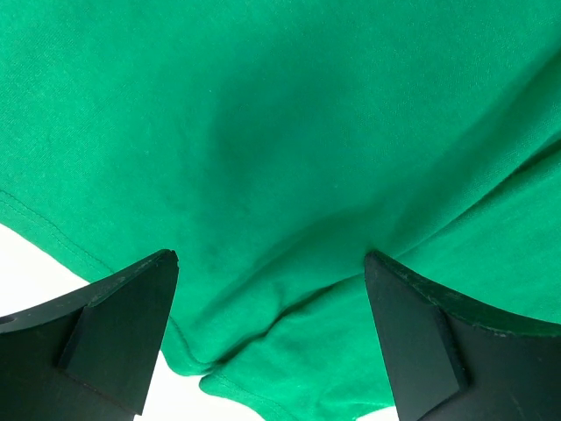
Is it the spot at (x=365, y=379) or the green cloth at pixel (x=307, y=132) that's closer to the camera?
the green cloth at pixel (x=307, y=132)
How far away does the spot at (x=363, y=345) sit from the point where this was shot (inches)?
7.9 in
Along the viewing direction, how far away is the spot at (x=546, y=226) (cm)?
14.8 cm
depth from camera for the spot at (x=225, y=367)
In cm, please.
21.5 cm
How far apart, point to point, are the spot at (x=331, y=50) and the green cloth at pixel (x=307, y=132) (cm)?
3.2 cm
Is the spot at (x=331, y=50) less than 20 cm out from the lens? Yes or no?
yes
